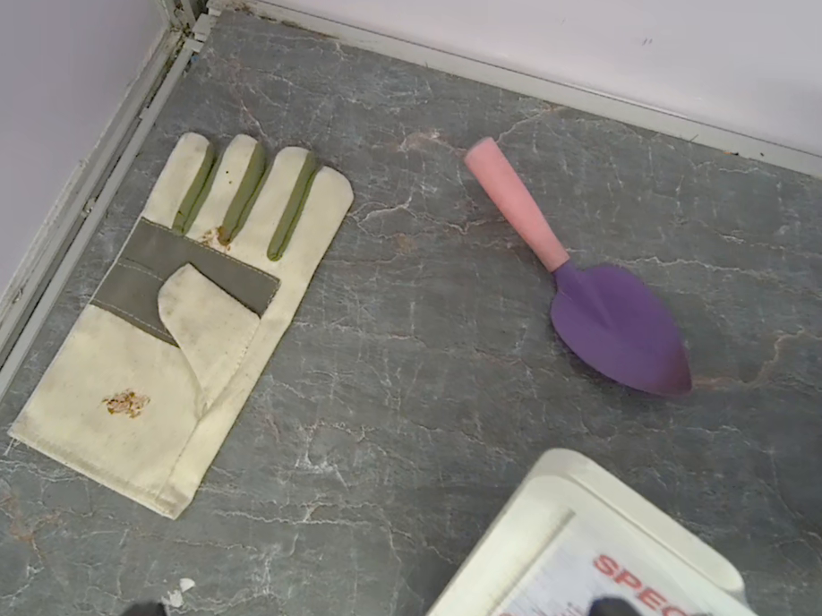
1. If this photo were printed on thin paper and held up to a light, would the glove look to the left or right of the purple trowel when seen from the back?
Right
2. Working leftmost-first in the camera view, which should be grasped before the other, the purple trowel or the glove?
The glove
